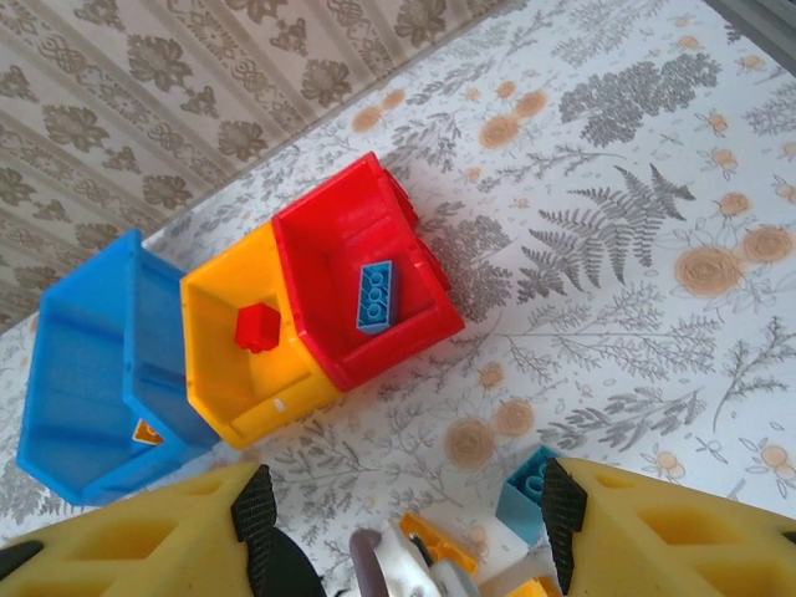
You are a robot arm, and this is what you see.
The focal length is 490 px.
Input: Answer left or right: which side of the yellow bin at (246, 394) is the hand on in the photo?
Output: right
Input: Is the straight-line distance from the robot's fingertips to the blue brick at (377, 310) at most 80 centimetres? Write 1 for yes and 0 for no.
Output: 1
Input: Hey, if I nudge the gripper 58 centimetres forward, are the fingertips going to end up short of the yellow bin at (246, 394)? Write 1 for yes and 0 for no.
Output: 0
